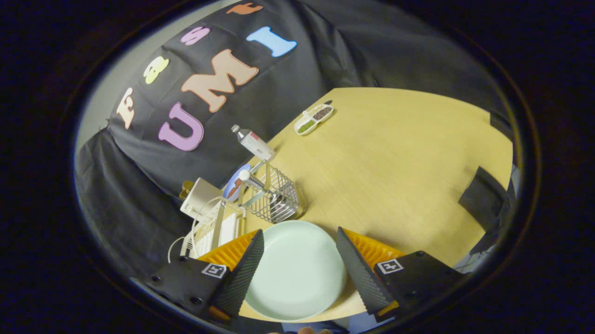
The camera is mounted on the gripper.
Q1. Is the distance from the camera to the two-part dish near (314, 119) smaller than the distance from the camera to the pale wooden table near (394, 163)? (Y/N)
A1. N

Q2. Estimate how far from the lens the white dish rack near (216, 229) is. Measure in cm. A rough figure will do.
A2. 28 cm

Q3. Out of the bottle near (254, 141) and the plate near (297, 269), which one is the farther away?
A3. the bottle

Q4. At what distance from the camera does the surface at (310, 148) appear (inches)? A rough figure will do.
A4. 16 in

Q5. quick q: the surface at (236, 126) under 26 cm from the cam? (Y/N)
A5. N

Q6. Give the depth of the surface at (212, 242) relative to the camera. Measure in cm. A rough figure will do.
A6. 25 cm

